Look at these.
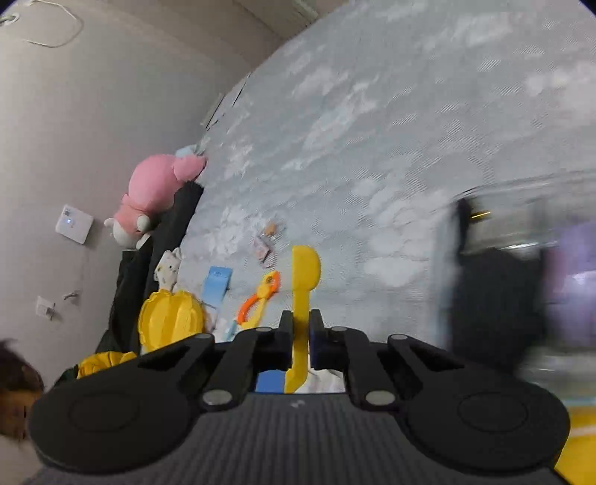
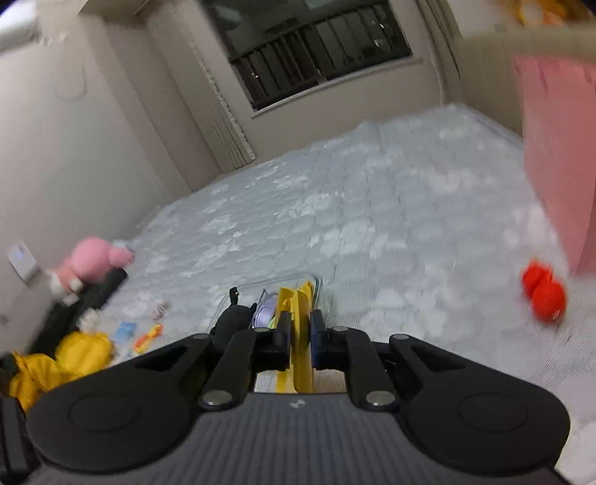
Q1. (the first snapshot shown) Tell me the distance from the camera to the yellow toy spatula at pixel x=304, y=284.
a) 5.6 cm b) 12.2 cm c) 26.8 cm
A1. b)

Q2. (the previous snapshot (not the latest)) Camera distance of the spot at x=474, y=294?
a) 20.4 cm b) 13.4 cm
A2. b)

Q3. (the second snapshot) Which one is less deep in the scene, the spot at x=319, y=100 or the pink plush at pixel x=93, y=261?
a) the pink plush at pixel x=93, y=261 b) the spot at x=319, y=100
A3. a)

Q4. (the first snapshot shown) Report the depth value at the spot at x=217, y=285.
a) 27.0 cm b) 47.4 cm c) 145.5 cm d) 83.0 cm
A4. b)

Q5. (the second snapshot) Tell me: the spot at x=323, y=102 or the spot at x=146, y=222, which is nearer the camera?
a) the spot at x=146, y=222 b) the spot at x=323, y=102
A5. a)

